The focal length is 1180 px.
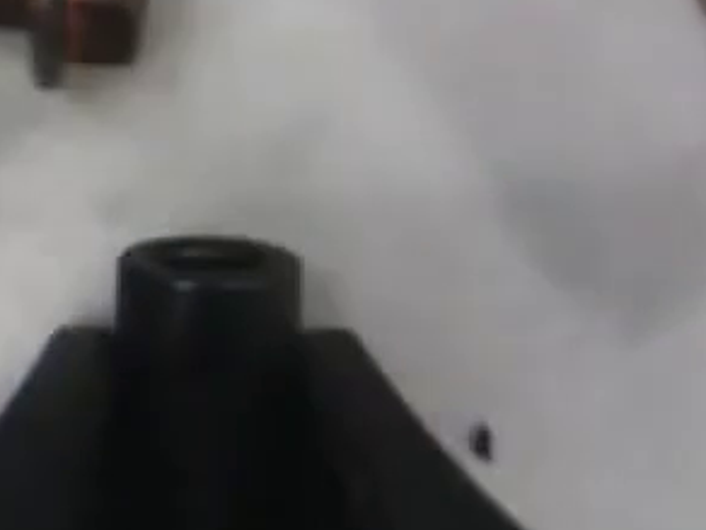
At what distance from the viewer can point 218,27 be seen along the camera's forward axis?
0.118 meters

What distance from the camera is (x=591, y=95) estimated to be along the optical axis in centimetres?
12.9

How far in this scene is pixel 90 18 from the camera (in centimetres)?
10.2

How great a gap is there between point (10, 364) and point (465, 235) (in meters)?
0.050

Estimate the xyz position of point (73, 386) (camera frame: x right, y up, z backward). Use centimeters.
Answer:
(-2.4, -1.0, -10.1)

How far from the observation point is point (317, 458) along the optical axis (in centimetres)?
10.3

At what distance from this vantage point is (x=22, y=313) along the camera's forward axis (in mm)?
122

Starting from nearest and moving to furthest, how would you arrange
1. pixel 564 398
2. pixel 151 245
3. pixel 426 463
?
pixel 426 463 → pixel 151 245 → pixel 564 398

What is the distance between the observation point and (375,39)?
122 mm

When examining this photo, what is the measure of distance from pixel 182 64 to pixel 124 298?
2.5 cm

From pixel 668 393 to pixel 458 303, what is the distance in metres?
0.026

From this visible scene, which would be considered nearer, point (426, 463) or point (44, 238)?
point (426, 463)

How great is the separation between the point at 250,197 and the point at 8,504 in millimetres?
48

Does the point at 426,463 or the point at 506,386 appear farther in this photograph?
the point at 506,386

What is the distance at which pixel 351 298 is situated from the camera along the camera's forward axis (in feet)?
0.424

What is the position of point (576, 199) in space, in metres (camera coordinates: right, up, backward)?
(0.024, 0.007, -0.132)

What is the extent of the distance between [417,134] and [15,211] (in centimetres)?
4.3

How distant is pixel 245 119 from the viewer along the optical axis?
0.399 ft

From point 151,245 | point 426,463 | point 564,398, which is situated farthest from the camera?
point 564,398

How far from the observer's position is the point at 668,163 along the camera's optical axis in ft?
0.437

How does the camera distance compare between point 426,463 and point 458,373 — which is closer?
point 426,463

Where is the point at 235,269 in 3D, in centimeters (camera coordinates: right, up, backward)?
(-1.1, -0.1, -11.2)
